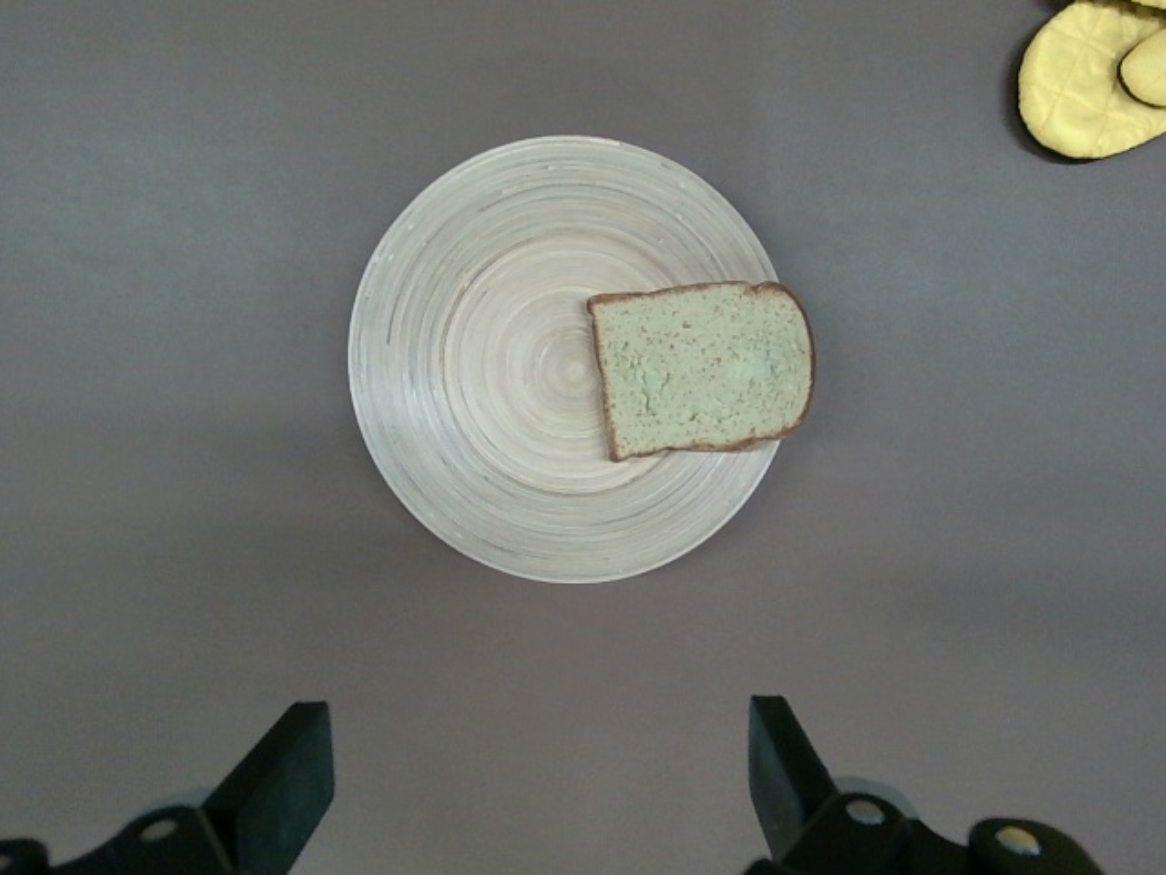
For the crust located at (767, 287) to be deleted by the crop, which half of the frame should be trimmed off, right or left?

right

Want the crust farther from the image centre? Push it from which side, left or right?

left

